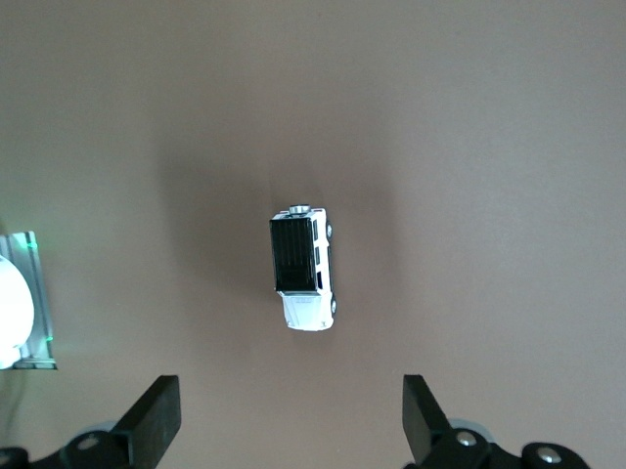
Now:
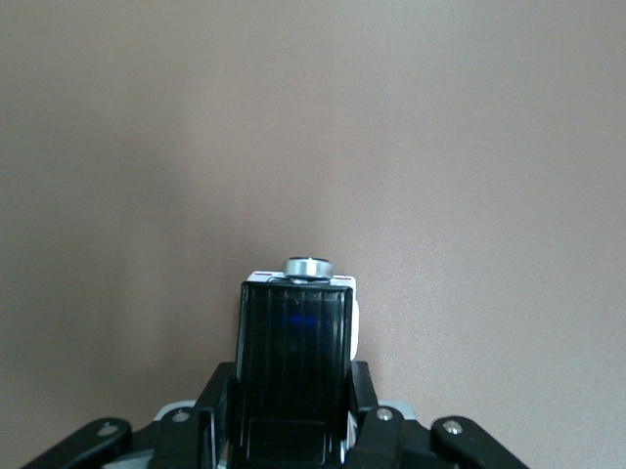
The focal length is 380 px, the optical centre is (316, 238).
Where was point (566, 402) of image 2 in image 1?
[447, 228]
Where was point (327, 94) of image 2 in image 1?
[300, 96]
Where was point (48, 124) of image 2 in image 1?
[180, 150]
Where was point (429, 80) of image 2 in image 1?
[352, 71]
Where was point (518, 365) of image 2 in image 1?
[420, 215]
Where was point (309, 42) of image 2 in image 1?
[285, 68]
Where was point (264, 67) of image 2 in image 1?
[266, 90]
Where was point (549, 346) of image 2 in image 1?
[435, 202]
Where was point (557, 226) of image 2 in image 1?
[434, 137]
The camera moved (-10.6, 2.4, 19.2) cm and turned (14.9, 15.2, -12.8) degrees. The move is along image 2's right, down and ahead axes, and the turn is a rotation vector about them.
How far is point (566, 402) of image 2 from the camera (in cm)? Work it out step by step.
In image 1: (447, 228)
Lens distortion: small
Corrected for the turn = (447, 228) rotated by (-14.9, -15.2, 12.8) degrees = (332, 344)
Parallax in x = 332 - 566 = -234 px
Pixels from centre = 332 - 316 = 16 px
Depth = (focal length * move right - pixels from centre * move ahead) / parallax = (380 * (-10.6) - 16 * 19.2) / (-234) = (-4028 - 307.2) / (-234) = -4335.2 / (-234) = 18.5 cm
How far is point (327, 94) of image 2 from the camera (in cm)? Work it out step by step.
In image 1: (300, 96)
Lens distortion: small
Corrected for the turn = (300, 96) rotated by (-14.9, -15.2, 12.8) degrees = (221, 186)
Parallax in x = 221 - 327 = -106 px
Pixels from centre = 221 - 316 = -95 px
Depth = (focal length * move right - pixels from centre * move ahead) / parallax = (380 * (-10.6) - (-95) * 19.2) / (-106) = (-4028 - (-1824)) / (-106) = -2204 / (-106) = 20.8 cm
